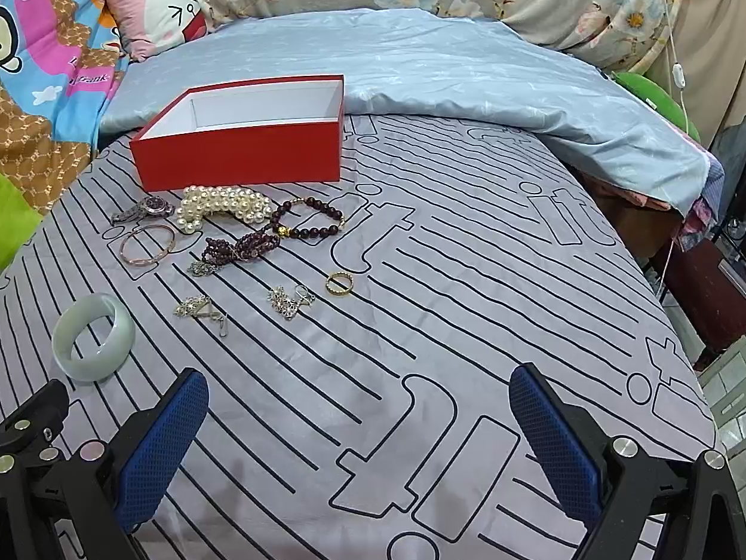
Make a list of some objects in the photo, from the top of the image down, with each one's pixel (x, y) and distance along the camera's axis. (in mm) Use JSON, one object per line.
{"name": "light blue blanket", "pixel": [405, 61], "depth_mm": 634}
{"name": "red box", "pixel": [282, 129], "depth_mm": 327}
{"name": "pearl bracelet", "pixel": [249, 206], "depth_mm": 316}
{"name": "silver chain jewelry", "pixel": [287, 305], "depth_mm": 258}
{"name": "silver chain jewelry", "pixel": [197, 307], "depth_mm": 255}
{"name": "pale jade bangle", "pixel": [100, 365], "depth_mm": 201}

